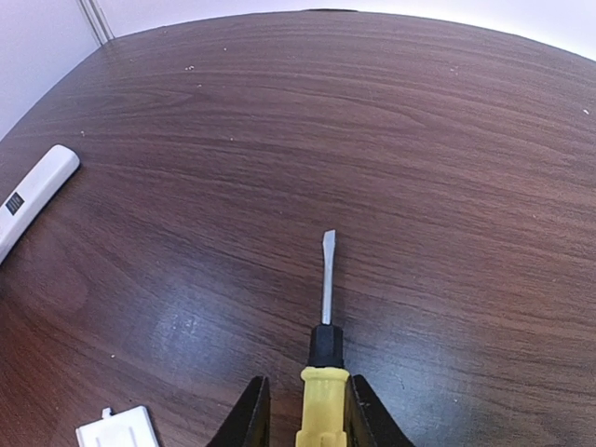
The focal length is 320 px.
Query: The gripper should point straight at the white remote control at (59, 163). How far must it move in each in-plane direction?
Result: Left by 8.6 inches, up by 1.8 inches.
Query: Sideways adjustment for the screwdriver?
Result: Right by 0.2 inches.
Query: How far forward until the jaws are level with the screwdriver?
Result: ~0.4 inches.
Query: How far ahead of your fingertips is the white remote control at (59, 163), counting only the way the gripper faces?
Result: ~6.3 inches.
